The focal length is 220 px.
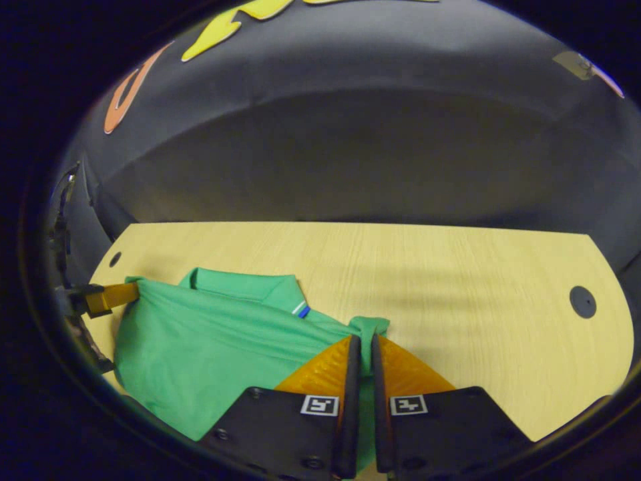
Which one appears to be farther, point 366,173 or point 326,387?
point 366,173

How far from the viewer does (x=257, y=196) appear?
11.24 inches

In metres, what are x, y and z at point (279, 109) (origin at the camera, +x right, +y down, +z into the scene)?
(-0.051, -0.156, 0.186)

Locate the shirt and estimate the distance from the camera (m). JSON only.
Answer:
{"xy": [213, 347], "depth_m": 0.151}

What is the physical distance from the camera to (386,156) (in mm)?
201

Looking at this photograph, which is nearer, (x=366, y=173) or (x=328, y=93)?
(x=328, y=93)

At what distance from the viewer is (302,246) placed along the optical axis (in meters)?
0.252

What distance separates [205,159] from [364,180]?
224 millimetres

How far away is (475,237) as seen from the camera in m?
0.210

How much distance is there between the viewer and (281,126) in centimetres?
20.1

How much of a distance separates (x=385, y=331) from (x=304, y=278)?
0.099 m

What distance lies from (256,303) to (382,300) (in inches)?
4.45

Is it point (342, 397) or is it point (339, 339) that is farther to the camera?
point (339, 339)

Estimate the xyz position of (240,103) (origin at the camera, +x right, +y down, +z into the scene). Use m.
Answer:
(-0.101, -0.175, 0.185)

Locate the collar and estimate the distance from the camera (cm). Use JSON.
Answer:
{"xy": [246, 284], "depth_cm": 20.5}

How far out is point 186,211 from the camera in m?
0.350

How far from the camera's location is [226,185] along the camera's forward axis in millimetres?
281

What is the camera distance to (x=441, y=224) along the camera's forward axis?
24.9cm

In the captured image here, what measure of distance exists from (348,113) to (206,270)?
244 mm
